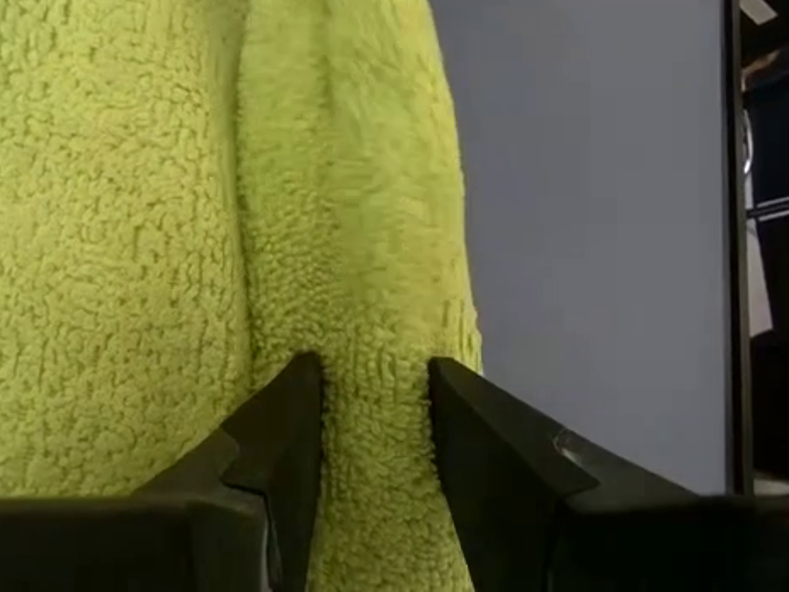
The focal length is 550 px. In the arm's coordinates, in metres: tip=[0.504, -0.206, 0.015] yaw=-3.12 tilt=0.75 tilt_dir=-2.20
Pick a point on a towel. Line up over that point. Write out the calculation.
Towel: pixel (369, 320)
Spot straight below the gripper: (373, 387)
Gap right in the picture ≈ -0.007 m
Gap up in the picture ≈ 0.011 m
Picture right, in the arm's axes = (cos(yaw), sin(yaw)) = (cos(-3.12), sin(-3.12)) = (-1.000, -0.022)
Picture up, in the arm's axes = (-sin(yaw), cos(yaw)) = (0.022, -1.000)
Move = gap right × picture right + gap up × picture up = -0.007 × (-1.000, -0.022) + 0.011 × (0.022, -1.000) = (0.007, -0.011) m
Goal = tip + move = (0.504, -0.206) + (0.007, -0.011) = (0.511, -0.217) m
Length of the move = √(0.007² + (-0.011)²) = 0.013 m
Already lined up (within 0.02 m)? 0.013 < 0.02, so yes
